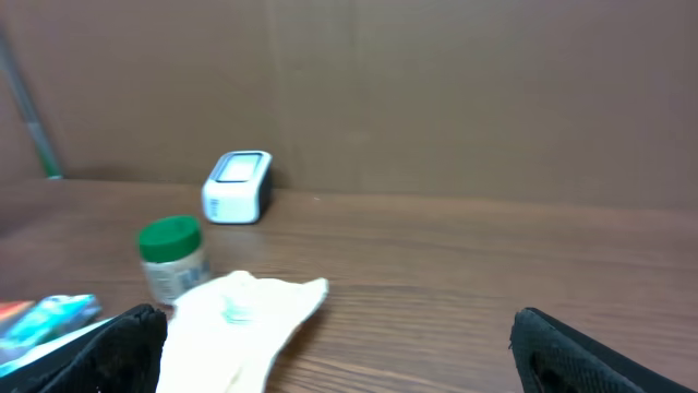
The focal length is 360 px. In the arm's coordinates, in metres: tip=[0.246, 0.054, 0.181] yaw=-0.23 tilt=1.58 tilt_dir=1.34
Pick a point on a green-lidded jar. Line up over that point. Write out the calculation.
Green-lidded jar: at (170, 239)
Going straight down, the gripper lands: below the picture
Gap right in the picture ≈ -0.195 m
Gap up in the picture ≈ 0.248 m
Picture right, in the arm's axes = (cos(yaw), sin(yaw)) = (cos(-0.23), sin(-0.23)) = (0.974, -0.228)
Picture up, in the arm's axes = (-sin(yaw), cos(yaw)) = (0.228, 0.974)
Move = gap right × picture right + gap up × picture up = -0.195 × (0.974, -0.228) + 0.248 × (0.228, 0.974) = (-0.133, 0.286) m
New position = tip + move = (0.246, 0.054) + (-0.133, 0.286) = (0.113, 0.340) m
Length of the move = √((-0.133)² + 0.286²) = 0.315 m
Lined up already (within 0.02 m)? 0.315 ≥ 0.02, so no
